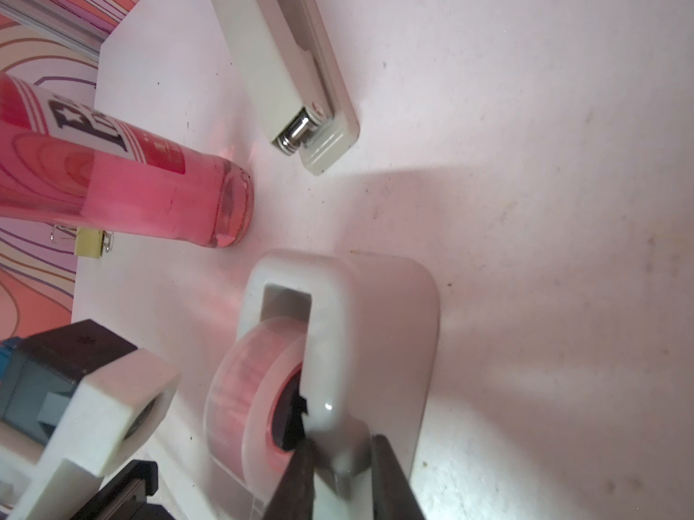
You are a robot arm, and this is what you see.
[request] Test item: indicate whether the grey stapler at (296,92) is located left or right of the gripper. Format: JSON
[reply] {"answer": "left"}
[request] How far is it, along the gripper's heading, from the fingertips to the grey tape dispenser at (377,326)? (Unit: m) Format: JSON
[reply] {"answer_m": 0.017}
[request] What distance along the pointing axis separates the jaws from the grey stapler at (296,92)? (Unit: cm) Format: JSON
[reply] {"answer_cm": 8.5}
